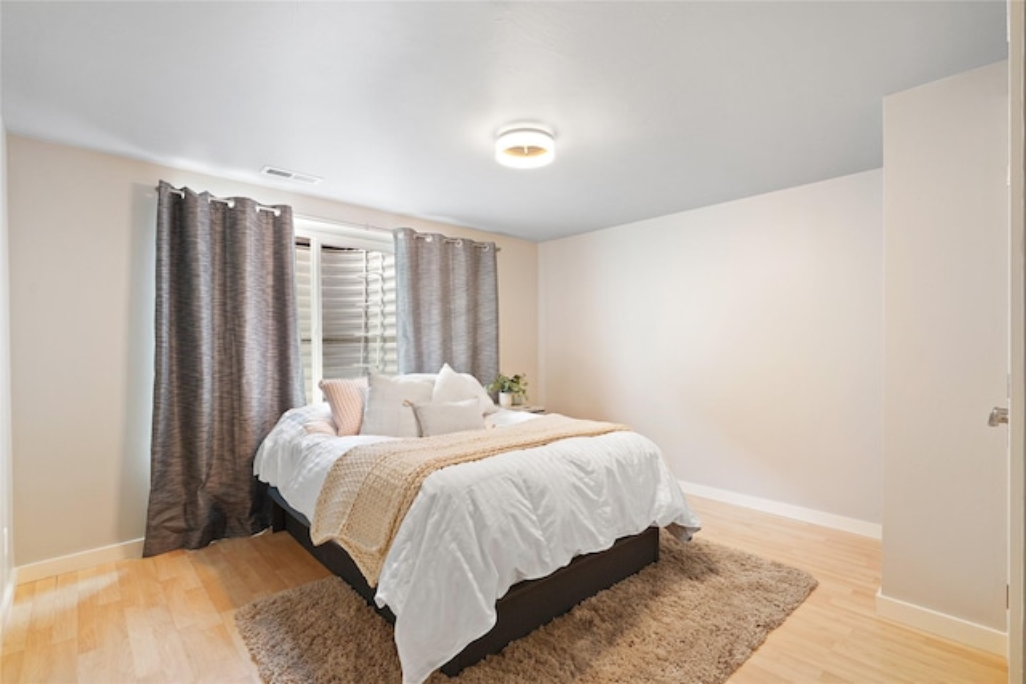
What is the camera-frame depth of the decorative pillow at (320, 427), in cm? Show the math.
Edge pixels: (304, 426), (334, 428)
Physical span across the line of sight ~ 18.7 cm
Apparent span = sqrt((334 - 304)**2 + (428 - 426)**2) = 30 px
Focal length ~ 500 px
Distance from the camera = focal length * physical span / apparent span = 500 * 18.7 / 30 = 311.7 cm
